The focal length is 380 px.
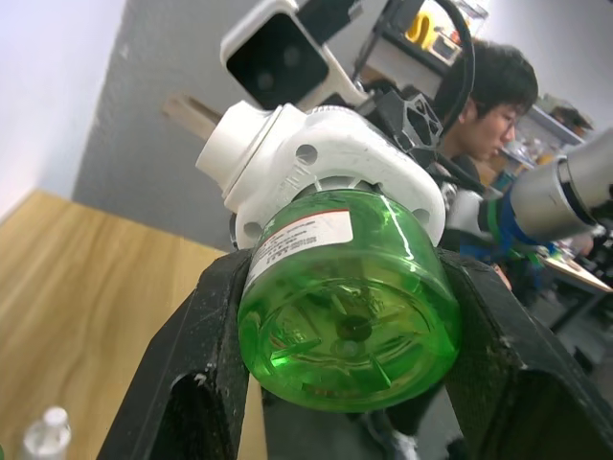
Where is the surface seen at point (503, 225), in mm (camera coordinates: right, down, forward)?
(156, -2, 303)

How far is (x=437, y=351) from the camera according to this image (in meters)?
0.072

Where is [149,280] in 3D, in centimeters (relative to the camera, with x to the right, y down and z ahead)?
(-18.5, 6.1, 44.0)

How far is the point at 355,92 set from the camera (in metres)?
0.196

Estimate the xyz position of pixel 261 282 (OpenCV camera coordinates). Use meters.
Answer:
(-0.009, 0.010, 0.070)

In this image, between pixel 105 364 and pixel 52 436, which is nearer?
pixel 52 436

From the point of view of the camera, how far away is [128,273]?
1.416 ft

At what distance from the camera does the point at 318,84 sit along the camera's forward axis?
0.625ft

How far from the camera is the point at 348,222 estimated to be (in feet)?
0.246

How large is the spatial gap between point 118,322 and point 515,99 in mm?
894

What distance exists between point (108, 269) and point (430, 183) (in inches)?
16.01

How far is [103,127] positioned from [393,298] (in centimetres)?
72.3

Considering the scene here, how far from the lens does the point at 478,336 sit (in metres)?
0.065

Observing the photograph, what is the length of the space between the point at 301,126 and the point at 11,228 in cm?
41.8

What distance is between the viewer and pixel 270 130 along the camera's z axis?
0.427 ft

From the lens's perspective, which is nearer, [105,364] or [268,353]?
[268,353]

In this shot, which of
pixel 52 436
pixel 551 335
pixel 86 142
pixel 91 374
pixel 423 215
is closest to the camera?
pixel 551 335

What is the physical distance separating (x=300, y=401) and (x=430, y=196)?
71mm

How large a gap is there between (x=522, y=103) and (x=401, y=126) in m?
0.867

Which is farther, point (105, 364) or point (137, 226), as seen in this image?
point (137, 226)

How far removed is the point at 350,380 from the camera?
3.12 inches

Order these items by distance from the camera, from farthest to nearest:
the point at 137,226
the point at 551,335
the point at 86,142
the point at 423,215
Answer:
1. the point at 86,142
2. the point at 137,226
3. the point at 423,215
4. the point at 551,335

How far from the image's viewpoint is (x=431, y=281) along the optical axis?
67 millimetres
